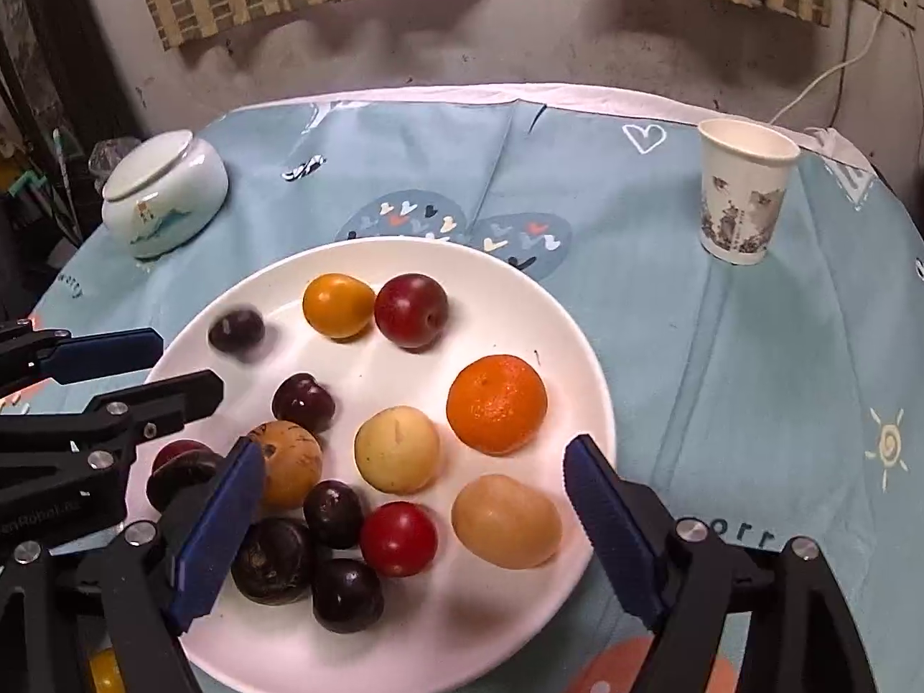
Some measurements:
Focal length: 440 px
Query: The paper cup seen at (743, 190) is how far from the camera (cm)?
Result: 19.8 cm from the camera.
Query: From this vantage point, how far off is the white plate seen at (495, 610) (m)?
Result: I'd say 0.140 m.
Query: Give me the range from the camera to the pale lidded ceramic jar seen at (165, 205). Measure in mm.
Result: 330 mm or so.
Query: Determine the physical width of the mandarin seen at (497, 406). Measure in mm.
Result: Close to 42 mm.
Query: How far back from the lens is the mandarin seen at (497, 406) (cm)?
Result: Roughly 17.4 cm from the viewpoint.
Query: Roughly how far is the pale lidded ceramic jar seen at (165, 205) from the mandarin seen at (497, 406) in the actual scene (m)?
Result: Somewhere around 0.327 m.
